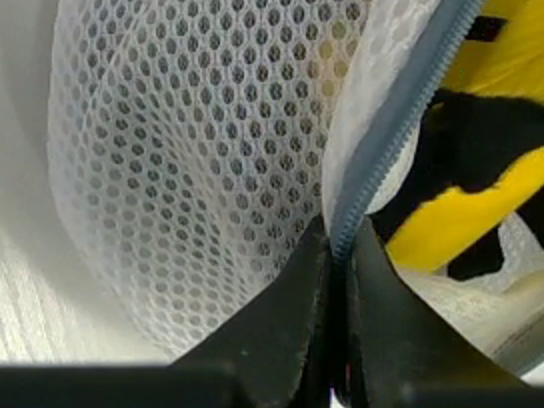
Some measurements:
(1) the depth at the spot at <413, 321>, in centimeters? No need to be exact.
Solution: About 9 cm
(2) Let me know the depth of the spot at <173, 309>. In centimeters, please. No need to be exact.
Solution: About 18 cm
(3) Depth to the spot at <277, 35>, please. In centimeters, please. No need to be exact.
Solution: About 14 cm
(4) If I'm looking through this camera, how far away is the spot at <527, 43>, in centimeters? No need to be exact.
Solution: About 13 cm
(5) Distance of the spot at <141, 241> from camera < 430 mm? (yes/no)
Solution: Yes
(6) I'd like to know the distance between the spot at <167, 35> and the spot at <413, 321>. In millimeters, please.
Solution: About 83 mm
